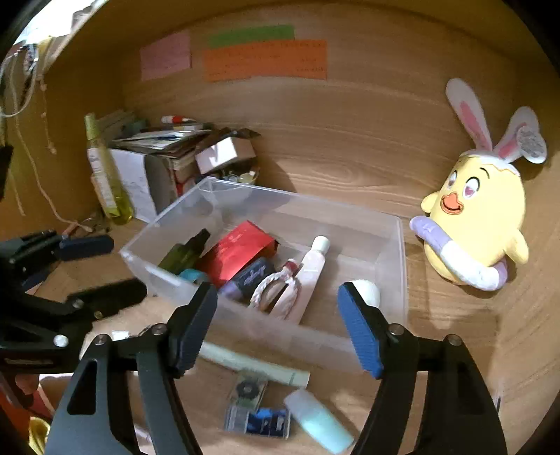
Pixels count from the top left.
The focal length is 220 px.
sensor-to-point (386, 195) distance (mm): 329
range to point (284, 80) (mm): 269
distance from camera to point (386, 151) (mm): 285
